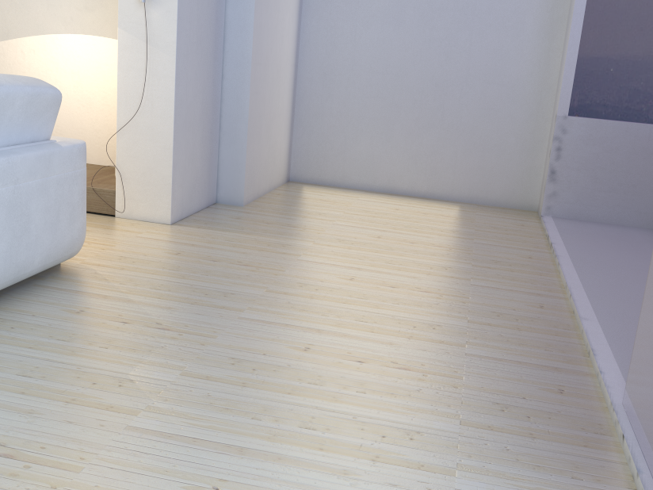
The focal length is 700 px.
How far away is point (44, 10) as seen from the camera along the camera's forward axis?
187 inches

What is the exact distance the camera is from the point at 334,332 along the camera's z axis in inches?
108

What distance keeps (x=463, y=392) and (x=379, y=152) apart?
3560 mm

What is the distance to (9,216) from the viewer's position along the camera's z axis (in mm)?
2668

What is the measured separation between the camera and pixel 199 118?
4.32 meters

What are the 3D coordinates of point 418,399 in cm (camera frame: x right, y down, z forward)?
(29, 49, 225)

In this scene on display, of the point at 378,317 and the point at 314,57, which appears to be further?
the point at 314,57

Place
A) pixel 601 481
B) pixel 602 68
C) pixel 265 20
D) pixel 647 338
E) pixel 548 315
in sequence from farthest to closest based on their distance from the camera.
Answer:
pixel 602 68 → pixel 265 20 → pixel 548 315 → pixel 647 338 → pixel 601 481

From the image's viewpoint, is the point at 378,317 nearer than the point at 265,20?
Yes

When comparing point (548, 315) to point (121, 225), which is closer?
point (548, 315)

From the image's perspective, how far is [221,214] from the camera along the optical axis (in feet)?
14.7

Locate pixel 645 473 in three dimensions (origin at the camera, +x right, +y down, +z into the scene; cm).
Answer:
(85, 61, 186)

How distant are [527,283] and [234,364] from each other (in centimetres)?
180

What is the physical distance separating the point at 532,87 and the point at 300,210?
2.05 m

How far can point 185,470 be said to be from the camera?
178 centimetres

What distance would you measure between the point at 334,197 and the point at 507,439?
3.45 meters

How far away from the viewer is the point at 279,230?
422 centimetres

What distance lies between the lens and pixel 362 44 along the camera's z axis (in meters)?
5.49

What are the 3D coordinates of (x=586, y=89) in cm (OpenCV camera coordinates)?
(336, -200, 895)

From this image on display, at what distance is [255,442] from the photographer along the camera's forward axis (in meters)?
1.93

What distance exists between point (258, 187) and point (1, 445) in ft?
11.1

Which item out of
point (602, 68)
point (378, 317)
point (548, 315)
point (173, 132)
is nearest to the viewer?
point (378, 317)

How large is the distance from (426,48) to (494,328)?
3103mm
